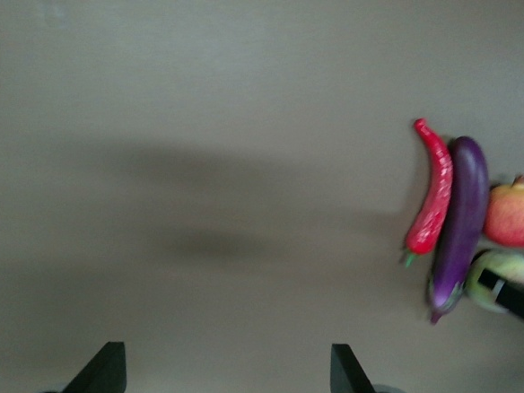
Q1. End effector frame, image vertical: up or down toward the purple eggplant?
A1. up

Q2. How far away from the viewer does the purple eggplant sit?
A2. about 41.1 centimeters

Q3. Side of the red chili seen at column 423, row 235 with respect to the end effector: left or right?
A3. right

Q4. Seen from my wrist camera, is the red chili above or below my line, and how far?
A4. up 2.1 centimeters

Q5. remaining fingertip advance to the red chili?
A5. about 24.9 centimeters

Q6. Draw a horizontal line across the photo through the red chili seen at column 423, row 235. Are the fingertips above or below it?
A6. below

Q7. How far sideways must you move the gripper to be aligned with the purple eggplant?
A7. right 25.9 centimeters

